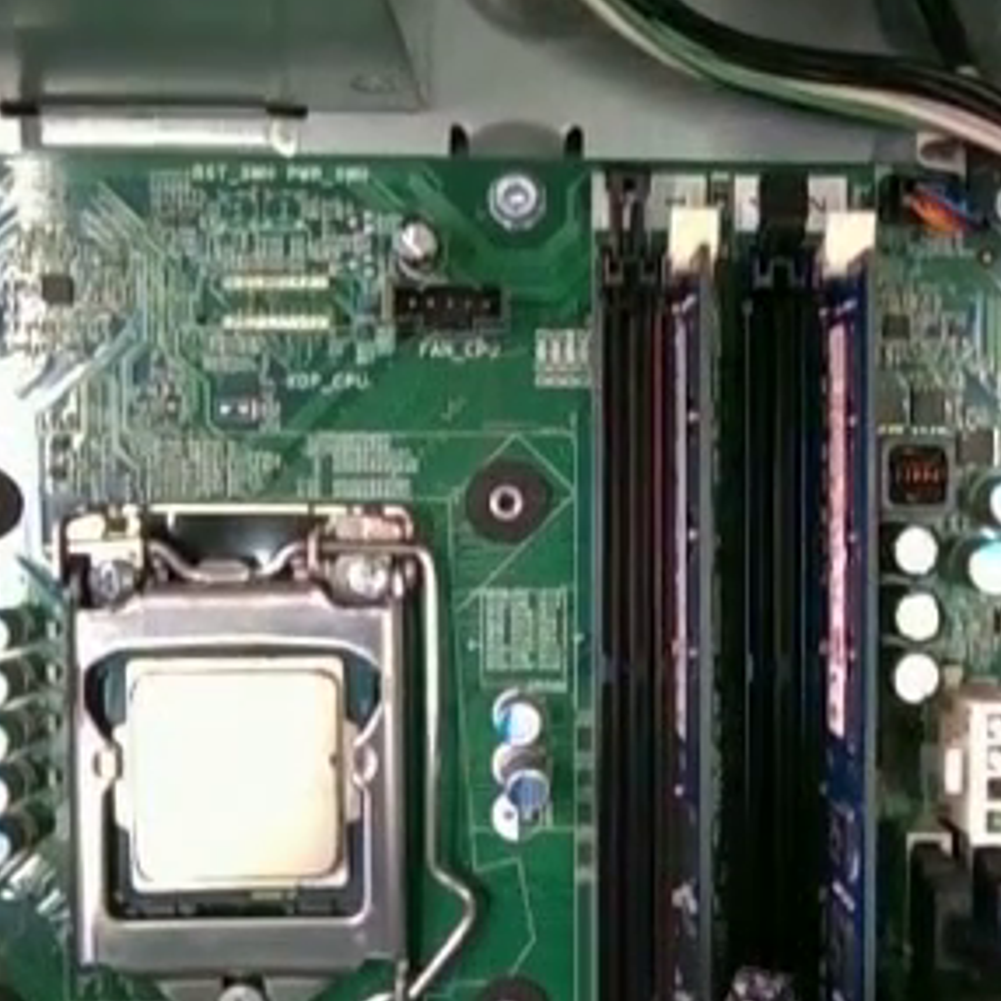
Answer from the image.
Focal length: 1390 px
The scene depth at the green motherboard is 20cm.
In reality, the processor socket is 3cm wide.
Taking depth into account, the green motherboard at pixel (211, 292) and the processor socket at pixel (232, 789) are 7cm apart.
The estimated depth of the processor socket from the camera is 19cm.
